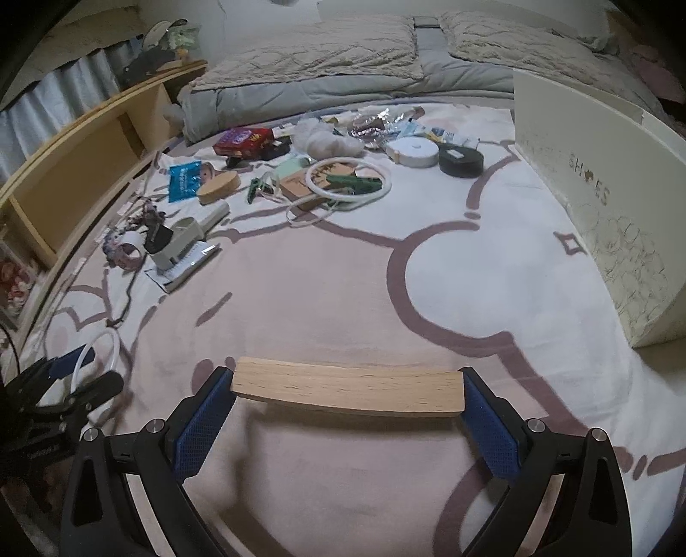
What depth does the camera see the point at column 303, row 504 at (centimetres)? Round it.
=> Around 9 cm.
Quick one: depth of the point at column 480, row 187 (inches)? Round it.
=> Around 8 in.
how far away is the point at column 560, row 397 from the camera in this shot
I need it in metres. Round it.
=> Around 0.09 m.
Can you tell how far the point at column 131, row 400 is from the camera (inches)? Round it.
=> Around 5 in.
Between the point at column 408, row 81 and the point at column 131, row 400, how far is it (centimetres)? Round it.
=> Around 80 cm.
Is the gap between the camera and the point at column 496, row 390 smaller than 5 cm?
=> No.
